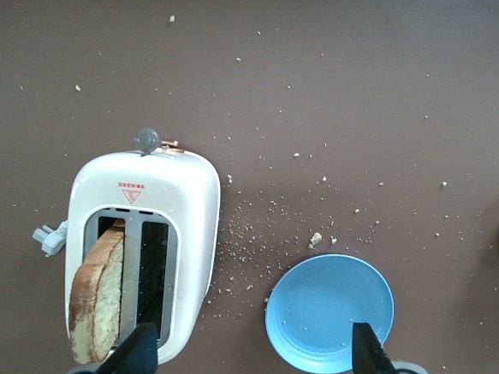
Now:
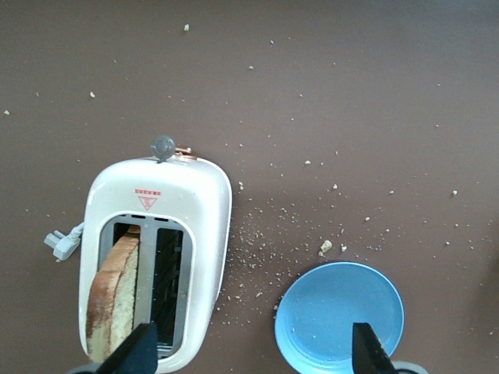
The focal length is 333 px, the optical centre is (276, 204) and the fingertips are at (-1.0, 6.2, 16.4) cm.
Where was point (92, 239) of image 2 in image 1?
[77, 232]
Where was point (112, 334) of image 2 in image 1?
[96, 327]
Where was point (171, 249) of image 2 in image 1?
[159, 242]
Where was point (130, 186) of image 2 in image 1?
[113, 179]
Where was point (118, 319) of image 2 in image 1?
[102, 312]
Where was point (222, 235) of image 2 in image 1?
[210, 228]
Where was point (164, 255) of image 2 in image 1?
[152, 248]
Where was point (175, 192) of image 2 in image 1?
[159, 185]
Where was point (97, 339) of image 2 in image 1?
[80, 332]
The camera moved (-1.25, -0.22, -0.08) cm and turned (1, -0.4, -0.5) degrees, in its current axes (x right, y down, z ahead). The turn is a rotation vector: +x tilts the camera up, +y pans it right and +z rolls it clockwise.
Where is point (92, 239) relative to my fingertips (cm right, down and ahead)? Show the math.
Match in image 1: (77, 232)
Lens distortion: small, but the shift is too small to rely on once the turn is undone
Estimated depth ≈ 31.5 cm
Right of the camera ≈ -17.6 cm
Down from the camera ≈ 3.3 cm
Offset = (right, down, depth) − fingertips = (-17.6, 3.3, 31.5) − (-1.0, 6.2, 16.4) = (-16.6, -2.9, 15.1) cm
Between the fingers? no
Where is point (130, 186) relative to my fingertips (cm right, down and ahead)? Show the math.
Match in image 1: (113, 179)
Lens distortion: small
With the camera's turn undone = (113, 179) rotated by (-1, 0.4, 0.5) degrees = (116, 184)
Disparity in x = 116 − 130 = -14 px
Pixels from centre = 116 − 276 = -160 px
Depth = (focal length × move right − pixels from centre × move ahead) / disparity = (333 × (-1.25) − (-160) × (-0.08)) / (-14) = (-416.25 − 12.8) / (-14) = -429.05 / (-14) = 30.6 cm
Right of the camera = (x − centre x) × depth / focal length = (130 − 276) × 30.6 / 333 = -13.4 cm
Down from the camera = (y − centre y) × depth / focal length = (186 − 204) × 30.6 / 333 = -1.7 cm
Offset = (right, down, depth) − fingertips = (-13.4, -1.7, 30.6) − (-1.0, 6.2, 16.4) = (-12.4, -7.9, 14.2) cm
Between the fingers? no
